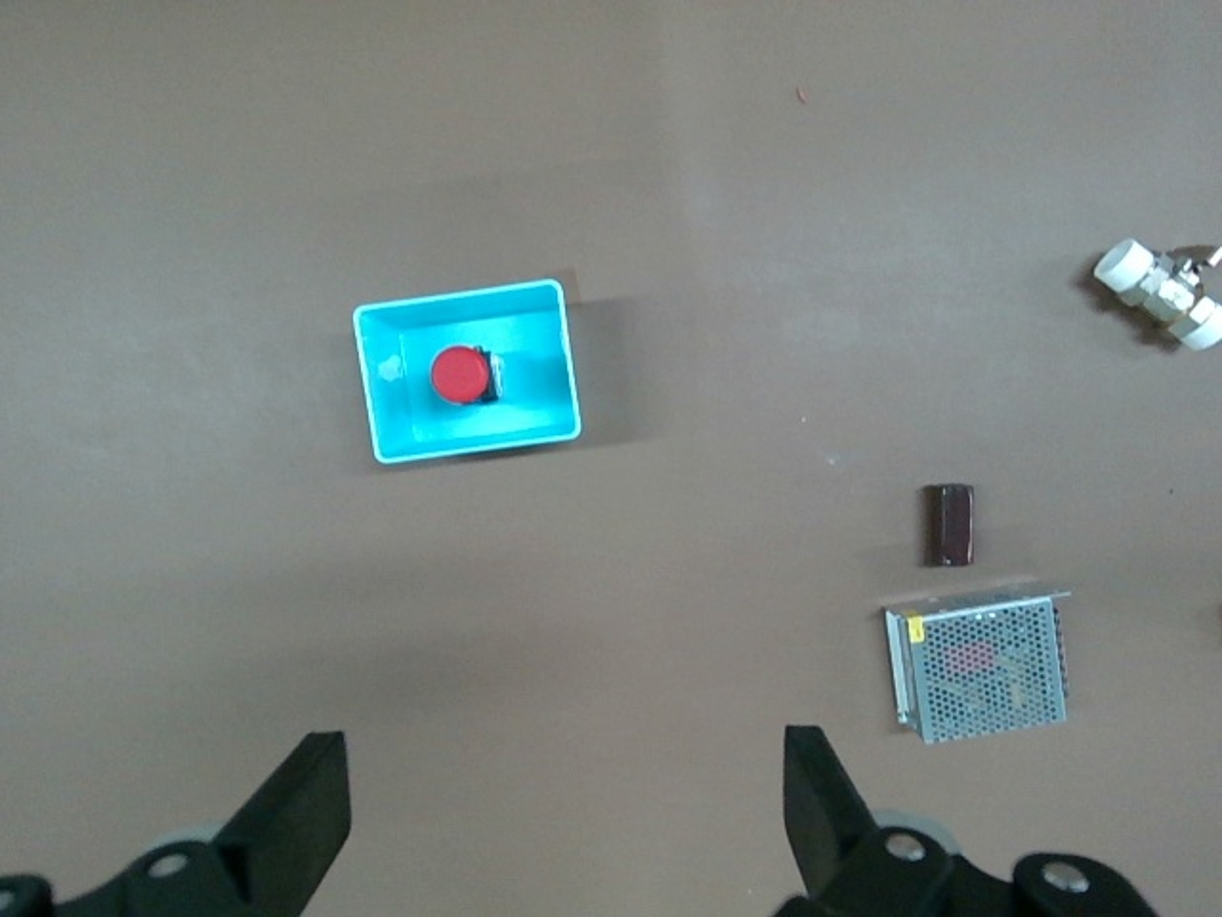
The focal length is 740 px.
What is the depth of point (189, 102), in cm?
56.0
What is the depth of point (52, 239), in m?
0.570
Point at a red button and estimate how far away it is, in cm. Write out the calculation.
Pixel: (461, 367)
Opposite edges: (461, 346), (461, 404)
Apparent span = 404 - 346 = 58 px
Real span: about 3.8 cm
Depth = focal length * real span / apparent span = 740 * 3.8 / 58 = 48.5 cm
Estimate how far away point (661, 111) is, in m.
0.557
